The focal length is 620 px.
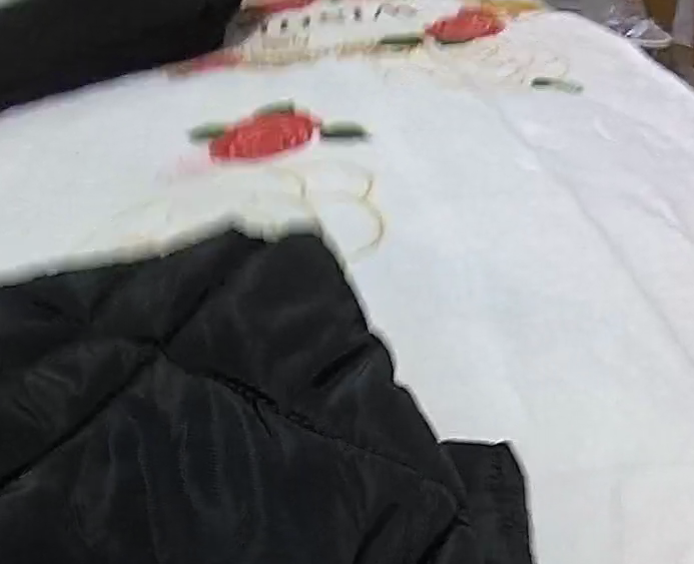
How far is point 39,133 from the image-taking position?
1.837 feet

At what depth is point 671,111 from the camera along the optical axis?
0.48 metres

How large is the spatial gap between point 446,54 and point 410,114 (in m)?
0.17

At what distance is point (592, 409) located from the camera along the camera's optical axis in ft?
0.75

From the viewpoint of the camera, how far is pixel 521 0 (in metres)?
0.81

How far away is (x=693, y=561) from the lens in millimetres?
170

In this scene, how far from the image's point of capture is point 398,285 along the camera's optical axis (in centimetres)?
30.0

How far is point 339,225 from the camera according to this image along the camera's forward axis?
35.0 centimetres

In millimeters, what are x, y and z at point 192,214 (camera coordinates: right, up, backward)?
(-95, 44, -379)

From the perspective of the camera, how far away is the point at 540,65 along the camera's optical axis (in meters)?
0.57

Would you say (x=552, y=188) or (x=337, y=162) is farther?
(x=337, y=162)

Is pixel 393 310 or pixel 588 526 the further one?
pixel 393 310

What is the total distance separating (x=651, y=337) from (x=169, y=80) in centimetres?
53.9

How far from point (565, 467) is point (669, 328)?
0.11 metres

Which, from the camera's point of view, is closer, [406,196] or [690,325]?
[690,325]

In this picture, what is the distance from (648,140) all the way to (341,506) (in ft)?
1.37

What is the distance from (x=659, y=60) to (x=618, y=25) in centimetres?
10.7

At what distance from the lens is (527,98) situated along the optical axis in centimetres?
49.7

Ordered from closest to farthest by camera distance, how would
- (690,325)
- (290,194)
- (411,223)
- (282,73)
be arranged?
(690,325), (411,223), (290,194), (282,73)

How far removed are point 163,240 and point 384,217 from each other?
0.425ft

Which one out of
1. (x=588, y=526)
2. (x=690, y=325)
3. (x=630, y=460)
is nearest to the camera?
(x=588, y=526)

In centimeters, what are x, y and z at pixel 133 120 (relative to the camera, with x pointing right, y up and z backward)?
(-18.9, 15.8, -54.0)

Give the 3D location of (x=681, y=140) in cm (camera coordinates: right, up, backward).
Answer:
(26.8, 12.9, -43.8)
